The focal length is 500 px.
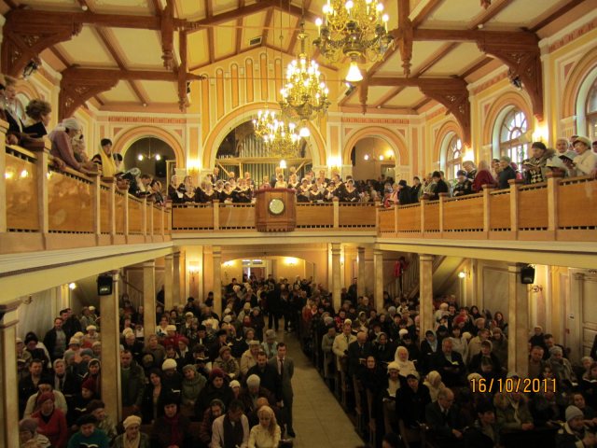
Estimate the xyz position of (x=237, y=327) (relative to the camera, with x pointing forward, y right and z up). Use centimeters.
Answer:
(1212, -148, -249)

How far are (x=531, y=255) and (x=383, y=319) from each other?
212 inches

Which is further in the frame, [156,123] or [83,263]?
[156,123]

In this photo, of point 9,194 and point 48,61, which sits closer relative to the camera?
point 9,194

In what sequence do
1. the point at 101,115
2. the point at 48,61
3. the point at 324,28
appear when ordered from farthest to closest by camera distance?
the point at 101,115 → the point at 48,61 → the point at 324,28

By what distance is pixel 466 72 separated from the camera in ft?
55.1

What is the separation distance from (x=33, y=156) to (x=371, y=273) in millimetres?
18522

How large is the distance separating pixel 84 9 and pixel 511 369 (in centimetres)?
1199

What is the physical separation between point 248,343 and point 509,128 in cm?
1087

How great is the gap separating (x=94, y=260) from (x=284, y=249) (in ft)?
50.1

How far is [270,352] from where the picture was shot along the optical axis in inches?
385

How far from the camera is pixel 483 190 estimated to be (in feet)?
31.5

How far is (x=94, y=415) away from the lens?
6.25 metres

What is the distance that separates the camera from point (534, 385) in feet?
27.6

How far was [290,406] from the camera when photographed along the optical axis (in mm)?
8906

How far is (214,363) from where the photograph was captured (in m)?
8.98

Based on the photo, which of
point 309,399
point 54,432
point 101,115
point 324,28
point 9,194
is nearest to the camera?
point 9,194

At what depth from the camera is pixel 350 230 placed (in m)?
16.7

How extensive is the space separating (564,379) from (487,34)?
8727 millimetres

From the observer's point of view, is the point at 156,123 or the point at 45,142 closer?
the point at 45,142

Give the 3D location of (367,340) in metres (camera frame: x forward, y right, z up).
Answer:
(10.39, 1.42, -2.41)

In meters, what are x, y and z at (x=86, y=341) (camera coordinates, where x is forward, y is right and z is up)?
(9.97, -4.22, -2.33)

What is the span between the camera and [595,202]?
261 inches
